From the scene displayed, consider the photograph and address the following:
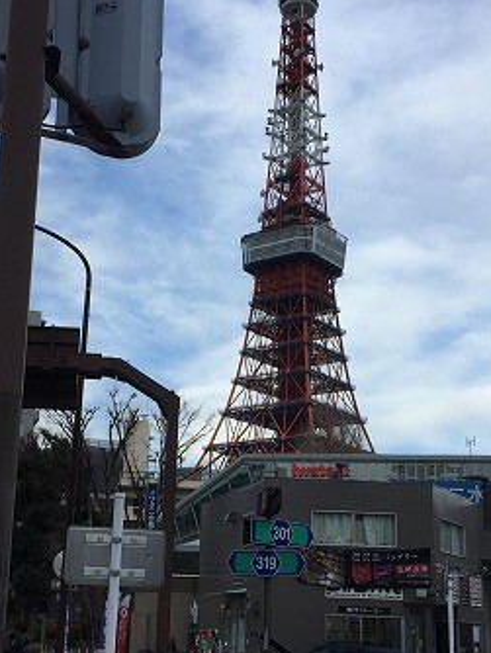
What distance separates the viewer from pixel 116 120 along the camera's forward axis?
4467mm

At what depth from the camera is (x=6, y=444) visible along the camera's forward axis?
3.91m

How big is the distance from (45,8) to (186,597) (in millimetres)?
43870

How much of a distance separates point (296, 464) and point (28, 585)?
17274mm

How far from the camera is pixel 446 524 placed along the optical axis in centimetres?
4010

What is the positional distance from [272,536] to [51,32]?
438 inches

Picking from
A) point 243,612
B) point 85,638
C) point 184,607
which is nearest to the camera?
point 243,612

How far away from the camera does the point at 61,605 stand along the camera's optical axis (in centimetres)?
2112

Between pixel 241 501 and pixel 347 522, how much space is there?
470cm

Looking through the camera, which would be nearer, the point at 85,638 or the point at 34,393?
the point at 34,393

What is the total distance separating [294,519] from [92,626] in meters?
16.0

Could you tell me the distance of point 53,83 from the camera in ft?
13.9

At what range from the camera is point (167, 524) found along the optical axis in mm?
16350

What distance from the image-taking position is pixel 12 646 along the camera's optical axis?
98.4 ft

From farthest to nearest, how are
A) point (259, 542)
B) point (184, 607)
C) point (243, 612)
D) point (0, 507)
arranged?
1. point (184, 607)
2. point (243, 612)
3. point (259, 542)
4. point (0, 507)

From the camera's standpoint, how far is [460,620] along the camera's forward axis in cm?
3836

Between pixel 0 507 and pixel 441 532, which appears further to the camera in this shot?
pixel 441 532

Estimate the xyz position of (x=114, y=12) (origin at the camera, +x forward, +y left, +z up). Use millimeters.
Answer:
(4498, 552, 1315)

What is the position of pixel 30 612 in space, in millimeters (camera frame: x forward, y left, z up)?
(69027, 14248, -18980)

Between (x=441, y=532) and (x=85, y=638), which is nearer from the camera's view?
(x=441, y=532)

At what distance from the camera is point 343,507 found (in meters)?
38.9

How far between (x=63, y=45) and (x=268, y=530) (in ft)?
36.2

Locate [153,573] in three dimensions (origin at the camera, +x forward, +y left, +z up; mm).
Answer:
(7483, 657, -1769)
